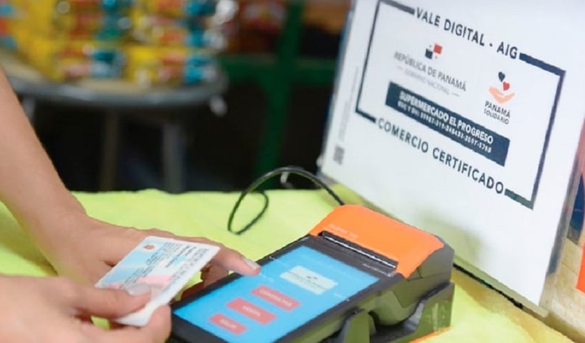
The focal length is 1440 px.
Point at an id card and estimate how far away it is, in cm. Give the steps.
Pixel: (157, 272)
Opposite edges: (98, 287), (215, 246)
Size in the image = √((215 - 98)² + (287 - 246)²) = 124 px
Physical size ≈ 9.0 cm
Depth = focal length × physical size / size in the image = 1440 × 9.0 / 124 = 104.5 cm
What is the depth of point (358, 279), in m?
1.090
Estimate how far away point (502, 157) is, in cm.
118.4
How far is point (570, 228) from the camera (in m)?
1.146
